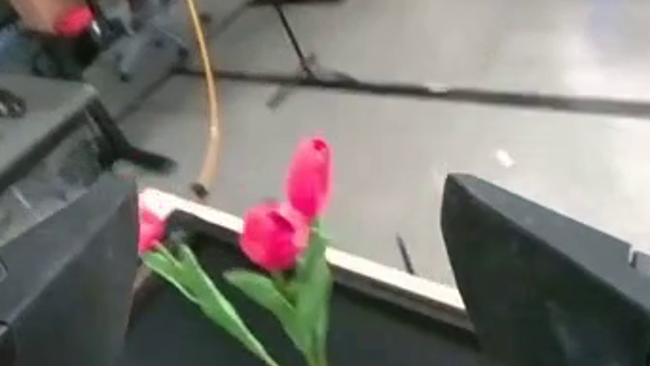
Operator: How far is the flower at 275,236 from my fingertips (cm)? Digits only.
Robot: 21.4
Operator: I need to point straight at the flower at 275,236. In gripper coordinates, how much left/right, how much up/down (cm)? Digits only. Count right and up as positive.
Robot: [0.4, -12.3]
